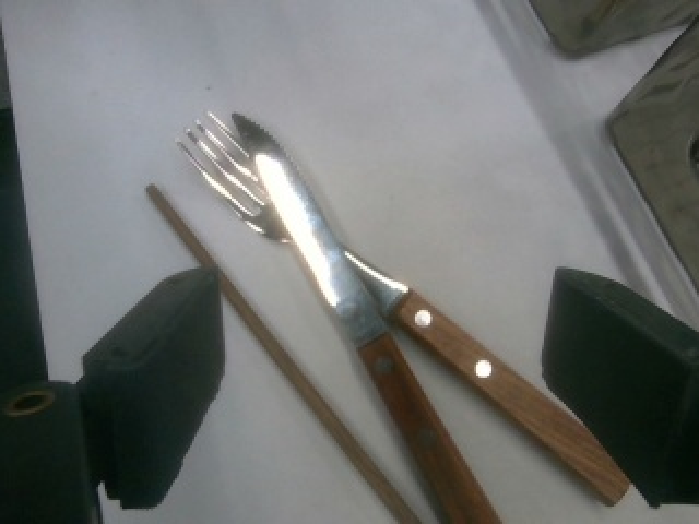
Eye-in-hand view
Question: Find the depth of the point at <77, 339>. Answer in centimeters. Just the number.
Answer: 18

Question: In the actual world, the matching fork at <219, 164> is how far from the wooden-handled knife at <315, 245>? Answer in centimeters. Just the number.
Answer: 6

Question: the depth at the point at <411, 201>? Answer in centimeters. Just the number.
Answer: 20

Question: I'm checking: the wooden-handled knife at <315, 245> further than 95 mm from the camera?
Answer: Yes.

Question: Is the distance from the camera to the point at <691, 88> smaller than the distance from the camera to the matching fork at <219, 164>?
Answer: Yes.

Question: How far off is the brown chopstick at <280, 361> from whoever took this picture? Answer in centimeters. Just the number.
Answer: 17

